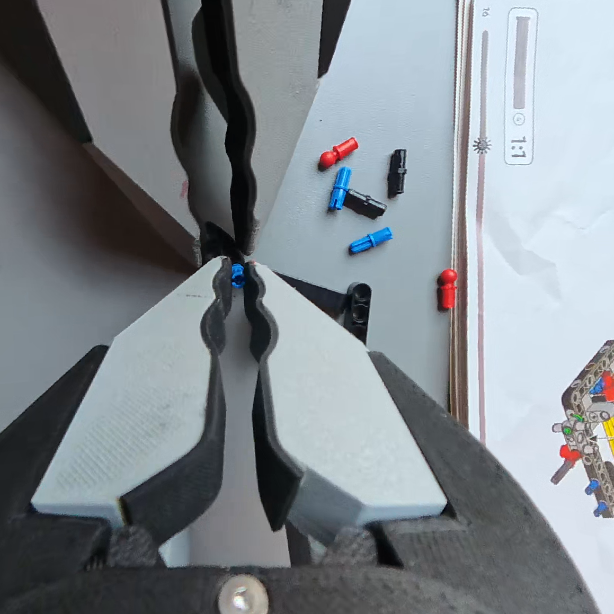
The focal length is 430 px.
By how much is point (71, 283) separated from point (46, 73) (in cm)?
8.9

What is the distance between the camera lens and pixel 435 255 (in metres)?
0.179

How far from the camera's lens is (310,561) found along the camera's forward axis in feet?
0.586

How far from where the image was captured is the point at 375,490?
0.227ft

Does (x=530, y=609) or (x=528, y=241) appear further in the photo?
(x=528, y=241)

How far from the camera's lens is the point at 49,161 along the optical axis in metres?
0.148

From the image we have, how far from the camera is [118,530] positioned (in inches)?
2.29

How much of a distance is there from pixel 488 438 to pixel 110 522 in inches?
6.07

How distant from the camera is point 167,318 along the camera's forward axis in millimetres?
101

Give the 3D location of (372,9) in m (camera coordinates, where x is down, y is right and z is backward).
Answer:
(-0.109, 0.022, -0.163)

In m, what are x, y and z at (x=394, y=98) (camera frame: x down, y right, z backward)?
(-0.079, 0.031, -0.169)

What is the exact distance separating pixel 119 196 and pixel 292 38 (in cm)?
8.6

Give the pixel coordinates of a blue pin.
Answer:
[237,275]

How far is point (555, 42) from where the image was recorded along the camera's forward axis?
0.174m

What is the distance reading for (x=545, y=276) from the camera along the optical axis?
7.12 inches

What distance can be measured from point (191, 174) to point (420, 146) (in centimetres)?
8.8
